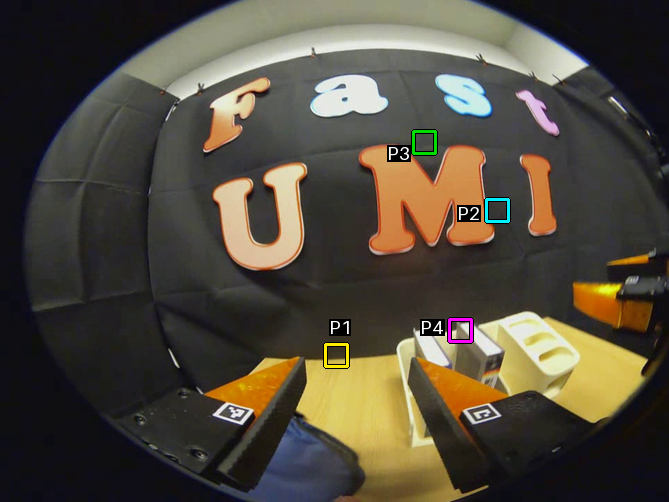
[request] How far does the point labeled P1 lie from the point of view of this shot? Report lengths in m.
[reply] 0.693
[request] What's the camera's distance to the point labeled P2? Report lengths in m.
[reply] 0.513
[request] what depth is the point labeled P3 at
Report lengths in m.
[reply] 0.516
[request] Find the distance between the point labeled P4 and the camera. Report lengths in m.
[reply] 0.370
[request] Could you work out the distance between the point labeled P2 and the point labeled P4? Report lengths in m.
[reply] 0.412
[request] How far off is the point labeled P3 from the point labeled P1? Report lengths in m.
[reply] 0.809
